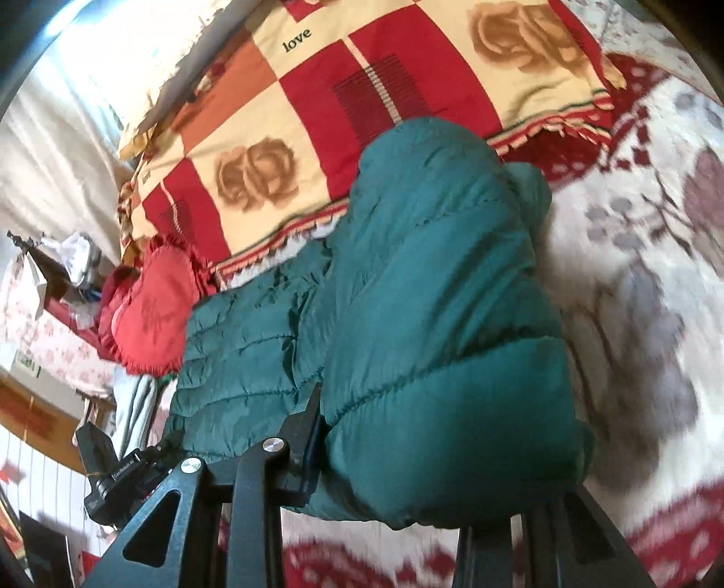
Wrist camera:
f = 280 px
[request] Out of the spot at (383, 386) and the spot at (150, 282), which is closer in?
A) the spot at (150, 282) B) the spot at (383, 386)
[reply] B
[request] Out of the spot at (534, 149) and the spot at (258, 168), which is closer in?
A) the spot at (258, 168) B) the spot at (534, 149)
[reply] B
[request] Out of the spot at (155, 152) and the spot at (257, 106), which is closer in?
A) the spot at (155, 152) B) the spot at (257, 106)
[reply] B
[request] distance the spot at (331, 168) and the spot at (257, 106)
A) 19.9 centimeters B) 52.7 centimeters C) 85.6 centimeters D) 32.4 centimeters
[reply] A
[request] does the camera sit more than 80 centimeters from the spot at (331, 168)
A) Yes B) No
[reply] B
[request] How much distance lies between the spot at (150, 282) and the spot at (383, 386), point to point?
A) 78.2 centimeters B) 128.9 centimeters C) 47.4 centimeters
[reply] A
